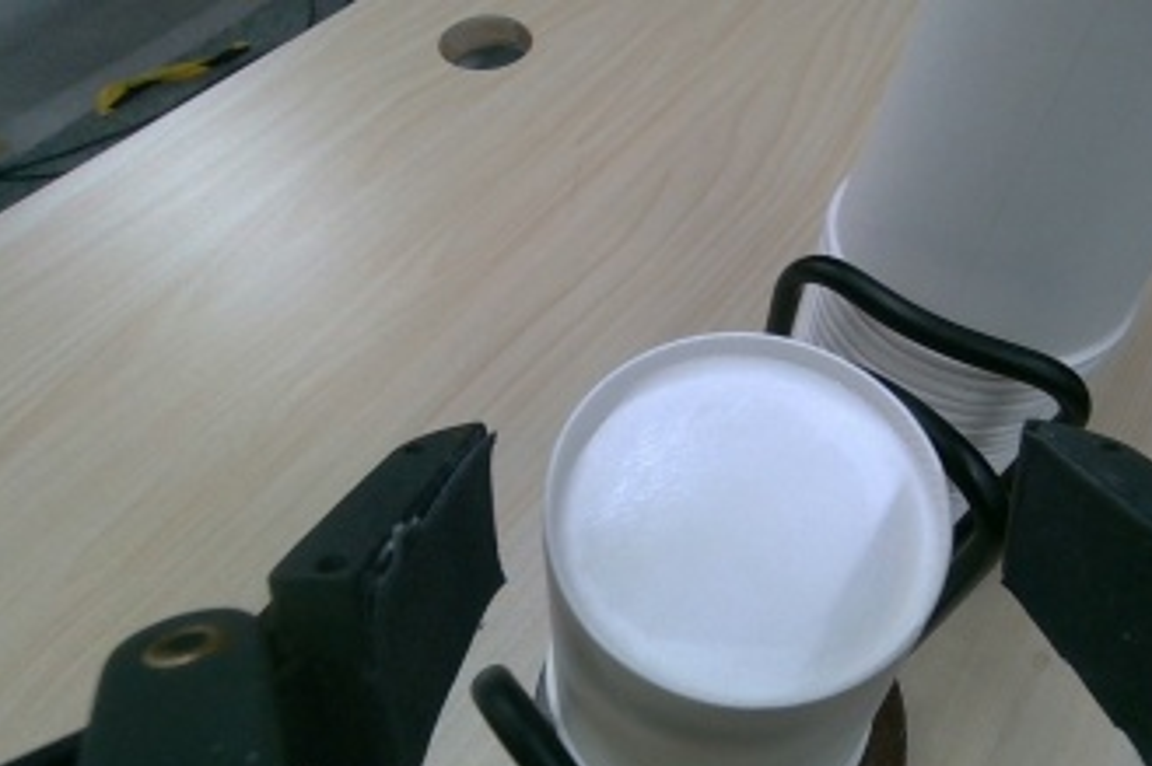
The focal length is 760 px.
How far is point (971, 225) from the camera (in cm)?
14.2
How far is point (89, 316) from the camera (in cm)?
29.6
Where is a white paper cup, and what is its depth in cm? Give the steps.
Position in the image: (747, 529)
Edge pixels: (551, 585), (940, 585)
Size in the image = 940 - 551 = 389 px
Actual size: about 5.3 cm
Depth = focal length * actual size / size in the image = 760 * 5.3 / 389 = 10.4 cm
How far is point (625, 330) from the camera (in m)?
0.302
